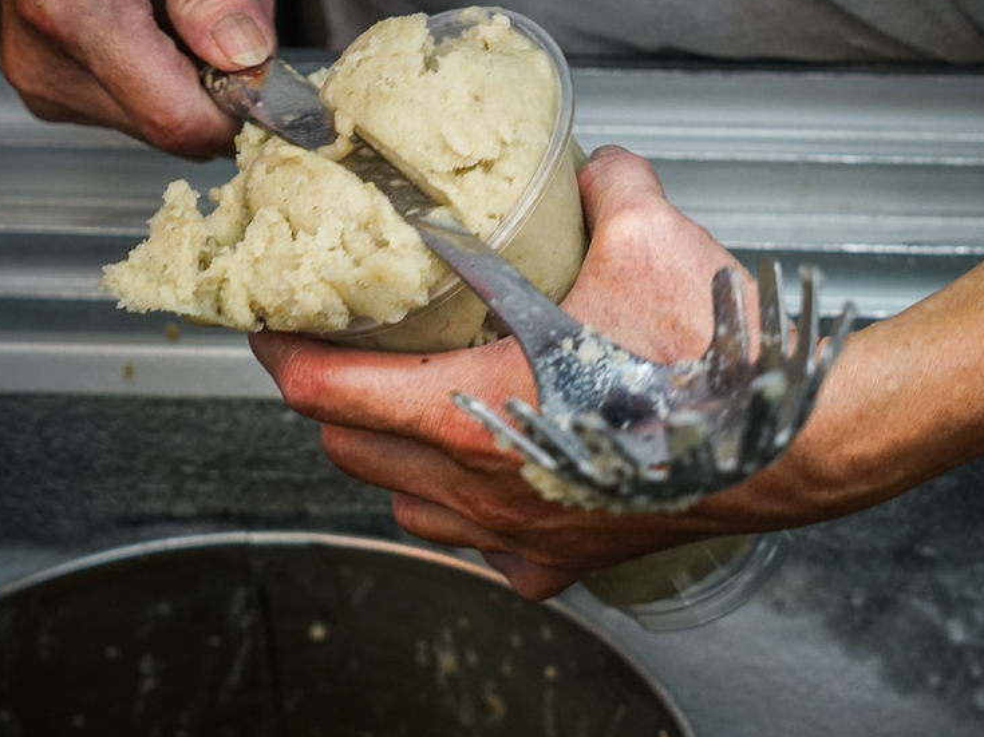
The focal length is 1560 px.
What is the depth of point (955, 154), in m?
0.548
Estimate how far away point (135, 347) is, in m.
0.588
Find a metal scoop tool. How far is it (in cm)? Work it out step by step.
Position in the image: (577, 363)
Opposite edges: (206, 88), (779, 454)
Size in pixels = √((779 − 206)² + (454 − 88)²) = 680 px
Real size ≈ 15.9 cm
Distance = focal length × real size ÷ size in pixels = 1560 × 15.9 ÷ 680 = 36.5 cm
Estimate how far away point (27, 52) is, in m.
0.527
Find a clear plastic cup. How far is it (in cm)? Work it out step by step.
Position in the image: (554, 273)
Opposite edges: (430, 18), (695, 623)
Size in pixels = √((695 − 430)² + (623 − 18)²) = 660 px
Real size ≈ 18.4 cm
Distance = focal length × real size ÷ size in pixels = 1560 × 18.4 ÷ 660 = 43.5 cm
